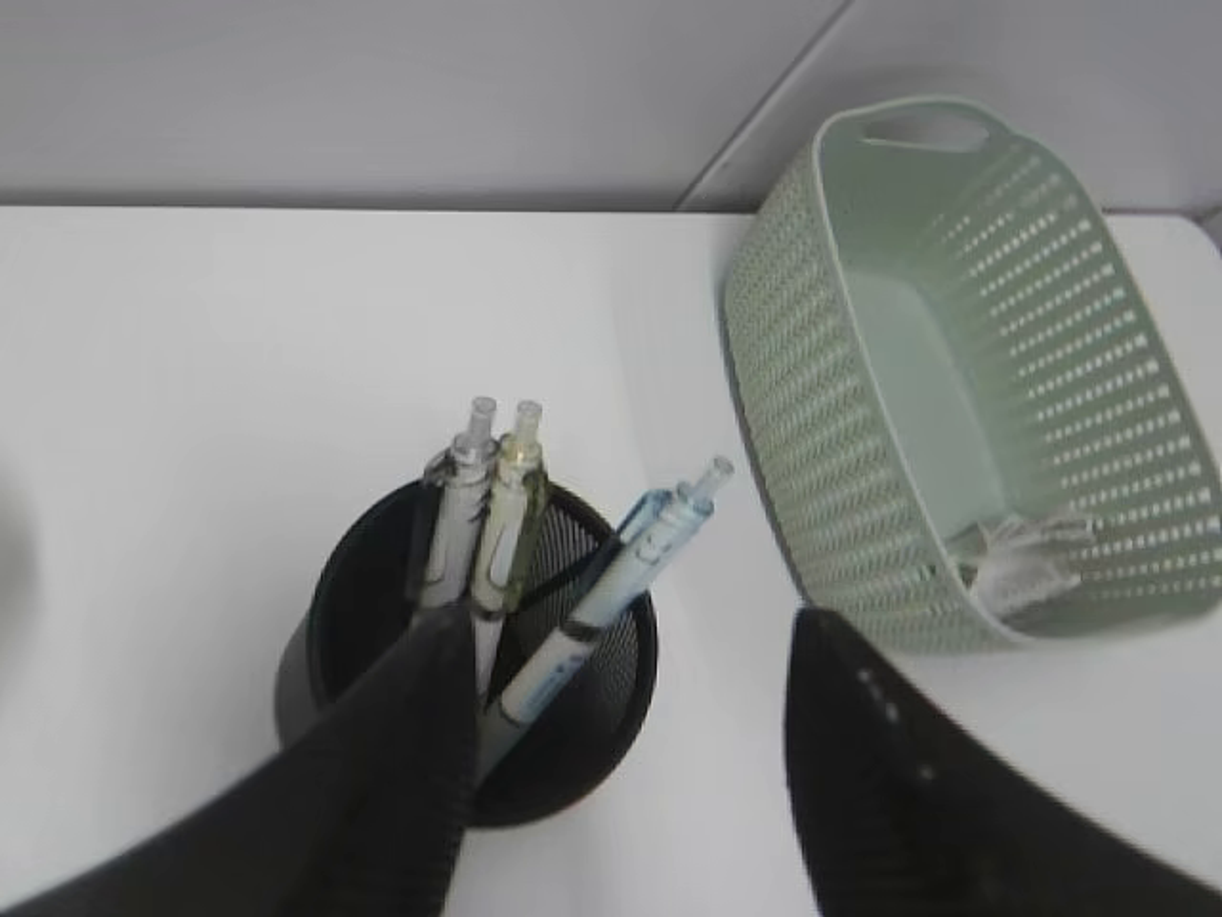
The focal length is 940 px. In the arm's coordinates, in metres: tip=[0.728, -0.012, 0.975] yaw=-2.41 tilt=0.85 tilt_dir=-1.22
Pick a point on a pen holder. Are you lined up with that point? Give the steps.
Pen holder: pixel (583, 734)
Spot straight below the gripper: (374, 773)
Gap right in the image ≈ 0.038 m
Gap up in the image ≈ 0.006 m
Image right, in the arm's axes = (cos(yaw), sin(yaw)) = (cos(-2.41), sin(-2.41)) = (-0.744, -0.668)
Image up, in the arm's axes = (-sin(yaw), cos(yaw)) = (0.668, -0.744)
Move = gap right × image right + gap up × image up = 0.038 × (-0.744, -0.668) + 0.006 × (0.668, -0.744) = (-0.024, -0.030) m
New position = tip + move = (0.728, -0.012) + (-0.024, -0.030) = (0.704, -0.042) m
Length of the move = √((-0.024)² + (-0.030)²) = 0.038 m
Lined up (within 0.02 m)? 0.038 ≥ 0.02, so no
